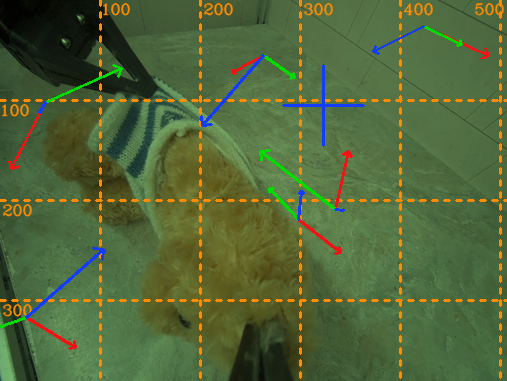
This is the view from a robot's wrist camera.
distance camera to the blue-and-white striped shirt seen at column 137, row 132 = 17 cm
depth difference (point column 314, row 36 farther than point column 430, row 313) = 36 cm
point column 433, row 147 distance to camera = 50 cm
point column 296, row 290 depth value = 10 cm
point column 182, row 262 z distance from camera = 12 cm
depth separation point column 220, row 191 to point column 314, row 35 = 50 cm
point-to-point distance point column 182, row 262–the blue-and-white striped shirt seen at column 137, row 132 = 11 cm
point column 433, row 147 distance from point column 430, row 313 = 38 cm
